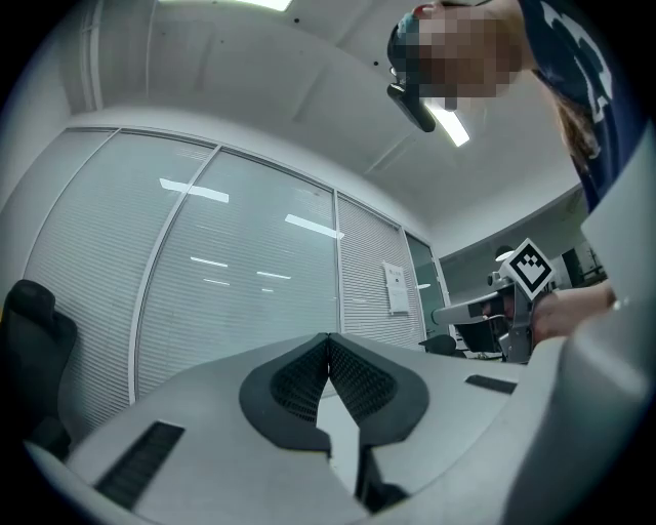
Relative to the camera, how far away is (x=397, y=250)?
1631mm

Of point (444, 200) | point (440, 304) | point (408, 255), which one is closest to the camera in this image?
point (408, 255)

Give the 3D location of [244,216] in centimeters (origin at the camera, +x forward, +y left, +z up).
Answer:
(86.0, 50.8, 27.1)

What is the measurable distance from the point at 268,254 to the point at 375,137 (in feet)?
7.887

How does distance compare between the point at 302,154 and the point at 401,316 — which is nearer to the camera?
the point at 401,316

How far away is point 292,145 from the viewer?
4.520 ft

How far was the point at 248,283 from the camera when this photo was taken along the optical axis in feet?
2.457

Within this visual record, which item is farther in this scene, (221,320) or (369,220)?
(369,220)

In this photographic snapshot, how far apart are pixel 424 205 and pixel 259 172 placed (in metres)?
2.982

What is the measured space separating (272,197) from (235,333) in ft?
2.918

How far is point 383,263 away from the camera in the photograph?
1.408 m

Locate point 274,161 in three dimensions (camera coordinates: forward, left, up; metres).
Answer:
(1.116, 0.443, 0.828)

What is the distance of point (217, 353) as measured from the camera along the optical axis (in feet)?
1.818

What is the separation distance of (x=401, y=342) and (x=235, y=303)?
1276 mm

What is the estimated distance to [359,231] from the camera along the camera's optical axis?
1.387 metres

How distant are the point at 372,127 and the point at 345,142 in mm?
456

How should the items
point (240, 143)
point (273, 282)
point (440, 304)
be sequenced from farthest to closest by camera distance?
point (440, 304) > point (240, 143) > point (273, 282)

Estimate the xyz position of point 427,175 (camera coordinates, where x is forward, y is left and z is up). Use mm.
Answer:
(2291, -1802, 1538)

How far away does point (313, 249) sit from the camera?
1040mm

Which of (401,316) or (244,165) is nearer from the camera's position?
(244,165)

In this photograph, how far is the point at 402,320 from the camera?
49.48 inches

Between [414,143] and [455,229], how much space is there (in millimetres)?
1521

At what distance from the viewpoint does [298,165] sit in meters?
1.293
